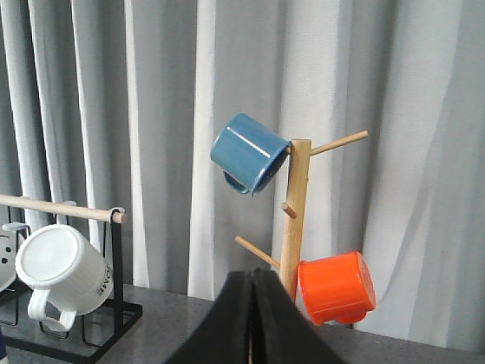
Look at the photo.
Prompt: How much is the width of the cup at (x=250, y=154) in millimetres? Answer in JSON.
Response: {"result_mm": 75}

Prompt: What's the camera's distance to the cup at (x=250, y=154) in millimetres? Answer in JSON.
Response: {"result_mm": 460}

